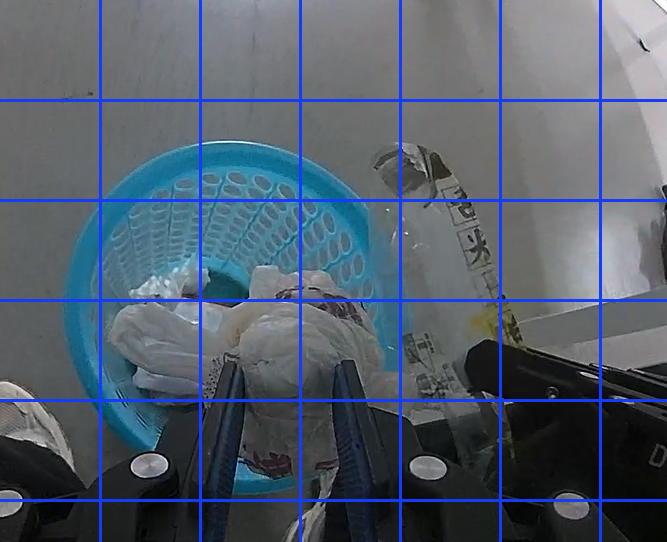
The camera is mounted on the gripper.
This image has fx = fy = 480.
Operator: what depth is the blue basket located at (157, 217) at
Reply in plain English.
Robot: The camera is 39.2 cm from the blue basket located at (157, 217).
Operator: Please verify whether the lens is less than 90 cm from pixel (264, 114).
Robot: Yes.
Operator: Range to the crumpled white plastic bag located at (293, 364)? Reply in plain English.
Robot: I'd say 11.8 cm.
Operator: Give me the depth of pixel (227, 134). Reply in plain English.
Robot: 63.4 cm or so.
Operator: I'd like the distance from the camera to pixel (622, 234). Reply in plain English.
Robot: I'd estimate 99.0 cm.
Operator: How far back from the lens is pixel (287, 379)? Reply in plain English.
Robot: Roughly 11.7 cm from the viewpoint.
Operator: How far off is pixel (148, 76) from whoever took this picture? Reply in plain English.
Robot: 60.4 cm, roughly.
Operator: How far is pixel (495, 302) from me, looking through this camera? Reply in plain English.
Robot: 18.1 cm.
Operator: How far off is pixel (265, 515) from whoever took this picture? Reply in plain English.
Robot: Maybe 53.1 cm.
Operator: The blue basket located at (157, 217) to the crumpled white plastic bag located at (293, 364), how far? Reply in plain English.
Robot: About 31.7 cm apart.
